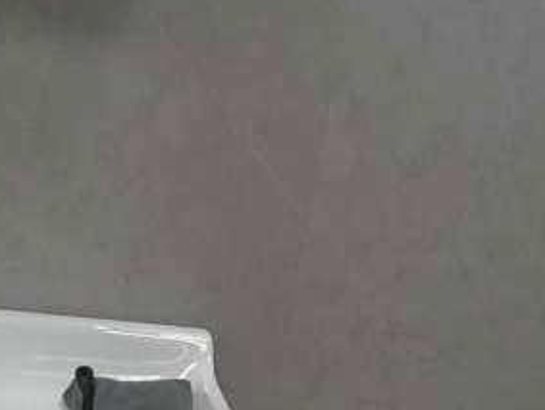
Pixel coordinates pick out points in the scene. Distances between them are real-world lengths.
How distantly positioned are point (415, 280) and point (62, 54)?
0.394 metres

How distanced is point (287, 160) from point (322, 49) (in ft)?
0.335

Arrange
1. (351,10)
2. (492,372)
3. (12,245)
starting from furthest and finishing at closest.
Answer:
(492,372), (351,10), (12,245)

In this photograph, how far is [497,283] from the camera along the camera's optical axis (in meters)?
0.781

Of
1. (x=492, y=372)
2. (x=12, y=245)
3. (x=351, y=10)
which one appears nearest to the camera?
(x=12, y=245)

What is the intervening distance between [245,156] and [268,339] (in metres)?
0.178

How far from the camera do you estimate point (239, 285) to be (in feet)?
2.315

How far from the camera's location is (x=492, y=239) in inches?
30.41

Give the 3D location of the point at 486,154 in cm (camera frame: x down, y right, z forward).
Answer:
(-4.5, 20.1, 75.5)

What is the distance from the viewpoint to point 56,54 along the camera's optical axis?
0.630 metres

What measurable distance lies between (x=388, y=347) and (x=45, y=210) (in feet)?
1.189

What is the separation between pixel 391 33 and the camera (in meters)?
0.711

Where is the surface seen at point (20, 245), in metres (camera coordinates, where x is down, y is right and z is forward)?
(0.035, -0.223, 0.643)

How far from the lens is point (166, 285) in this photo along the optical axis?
2.249ft

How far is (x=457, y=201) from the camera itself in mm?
755

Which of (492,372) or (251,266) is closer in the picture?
(251,266)

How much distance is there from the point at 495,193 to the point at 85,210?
1.300 feet

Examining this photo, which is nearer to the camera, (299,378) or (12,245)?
(12,245)

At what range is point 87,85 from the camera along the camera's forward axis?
0.641 metres

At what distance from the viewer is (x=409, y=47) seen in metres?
0.717

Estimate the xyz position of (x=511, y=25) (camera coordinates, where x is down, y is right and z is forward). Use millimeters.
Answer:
(-162, 216, 742)

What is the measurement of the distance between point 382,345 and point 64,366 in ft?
1.041
